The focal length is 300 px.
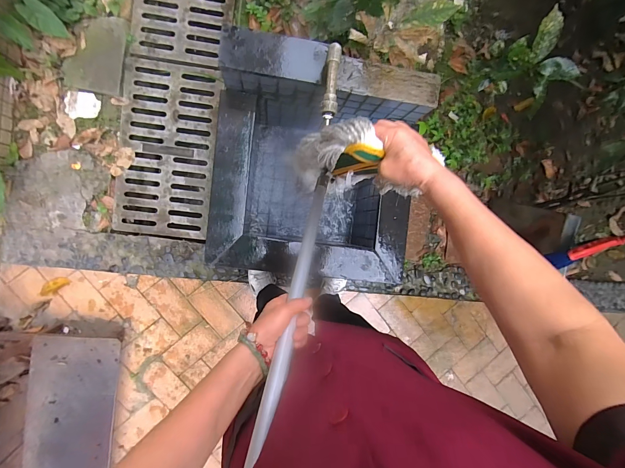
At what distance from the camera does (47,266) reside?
112.4 centimetres

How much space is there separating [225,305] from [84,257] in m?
0.566

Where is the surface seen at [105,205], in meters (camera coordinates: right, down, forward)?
(-0.809, -0.112, 1.152)

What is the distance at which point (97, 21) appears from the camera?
109.7cm

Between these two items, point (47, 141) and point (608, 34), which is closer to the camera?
point (47, 141)

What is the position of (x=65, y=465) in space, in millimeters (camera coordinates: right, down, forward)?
(-830, 779, 992)

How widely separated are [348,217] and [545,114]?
1079mm

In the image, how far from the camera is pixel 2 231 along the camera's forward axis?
1.079 m

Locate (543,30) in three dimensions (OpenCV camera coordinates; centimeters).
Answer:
(64.8, -57.3, 83.0)

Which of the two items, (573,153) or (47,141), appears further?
(573,153)

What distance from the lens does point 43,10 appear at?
937 millimetres

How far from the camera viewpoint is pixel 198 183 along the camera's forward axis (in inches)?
47.44

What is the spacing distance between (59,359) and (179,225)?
58.2 cm

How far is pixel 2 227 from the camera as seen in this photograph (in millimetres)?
1081

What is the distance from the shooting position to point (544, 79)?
0.869m

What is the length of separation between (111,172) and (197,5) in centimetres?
73.3

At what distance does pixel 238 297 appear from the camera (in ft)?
4.005

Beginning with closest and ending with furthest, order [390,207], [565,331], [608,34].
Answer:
[565,331], [390,207], [608,34]

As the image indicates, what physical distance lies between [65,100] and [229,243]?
873 mm

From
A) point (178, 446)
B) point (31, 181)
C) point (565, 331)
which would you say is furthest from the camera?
point (31, 181)

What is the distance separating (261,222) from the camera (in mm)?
1195

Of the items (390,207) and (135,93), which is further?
(135,93)

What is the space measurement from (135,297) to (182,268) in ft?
0.681
